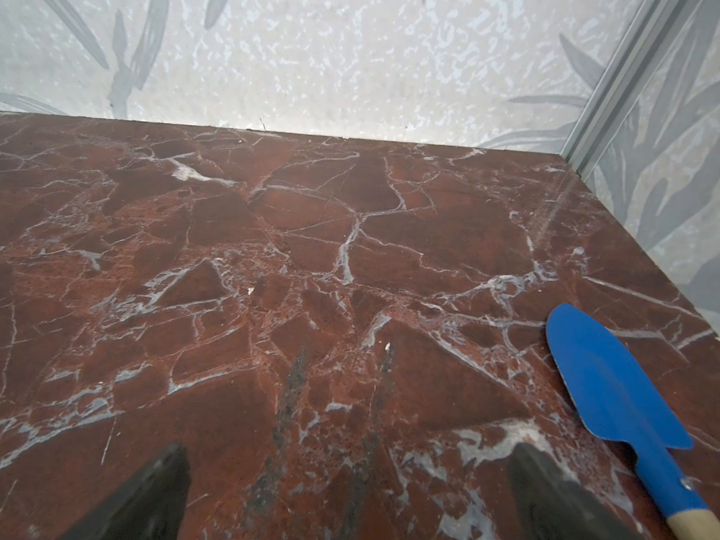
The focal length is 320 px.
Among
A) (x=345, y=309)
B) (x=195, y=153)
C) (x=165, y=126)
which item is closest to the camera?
(x=345, y=309)

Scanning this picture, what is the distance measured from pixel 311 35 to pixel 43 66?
32.5 centimetres

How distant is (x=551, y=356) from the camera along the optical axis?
0.220 metres

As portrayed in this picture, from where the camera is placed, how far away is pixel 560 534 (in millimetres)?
75

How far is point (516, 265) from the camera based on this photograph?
276mm

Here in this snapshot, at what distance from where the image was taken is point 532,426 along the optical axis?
18.6cm

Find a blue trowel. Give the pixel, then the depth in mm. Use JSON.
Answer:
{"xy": [611, 381], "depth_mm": 203}

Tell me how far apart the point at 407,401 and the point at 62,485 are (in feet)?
0.563

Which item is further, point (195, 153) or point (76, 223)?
point (195, 153)

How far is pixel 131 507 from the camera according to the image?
67mm

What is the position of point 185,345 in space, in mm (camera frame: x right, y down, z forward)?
(-108, 44, 193)

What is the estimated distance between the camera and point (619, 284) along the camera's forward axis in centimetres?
27.5

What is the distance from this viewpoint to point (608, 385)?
0.199 metres

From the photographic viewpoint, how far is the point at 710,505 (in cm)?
17.0

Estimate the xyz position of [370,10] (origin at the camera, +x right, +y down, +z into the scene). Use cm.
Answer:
(1.0, -26.4, 35.4)

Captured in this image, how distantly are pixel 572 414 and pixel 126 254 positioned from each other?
318mm

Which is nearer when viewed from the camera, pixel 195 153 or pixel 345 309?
pixel 345 309

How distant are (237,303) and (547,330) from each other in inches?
8.42
